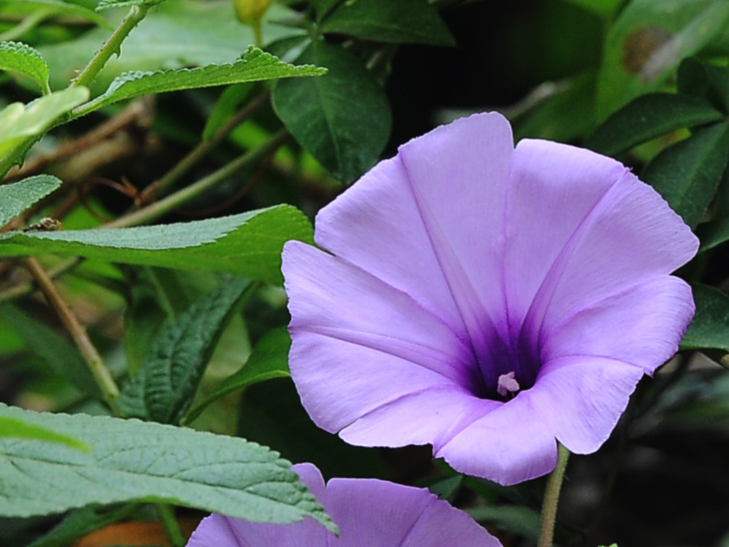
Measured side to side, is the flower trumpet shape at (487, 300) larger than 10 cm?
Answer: no
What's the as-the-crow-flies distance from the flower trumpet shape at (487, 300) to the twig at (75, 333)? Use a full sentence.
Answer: From the flower trumpet shape at (487, 300) to the twig at (75, 333) it is 10.0 cm.
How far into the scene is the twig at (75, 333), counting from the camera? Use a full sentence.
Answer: The image puts the twig at (75, 333) at a depth of 34.5 cm.
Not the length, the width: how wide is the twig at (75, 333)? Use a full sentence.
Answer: The real width of the twig at (75, 333) is roughly 0.3 cm.
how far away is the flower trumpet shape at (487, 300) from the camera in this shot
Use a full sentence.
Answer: The distance from the camera to the flower trumpet shape at (487, 300) is 29.1 cm.
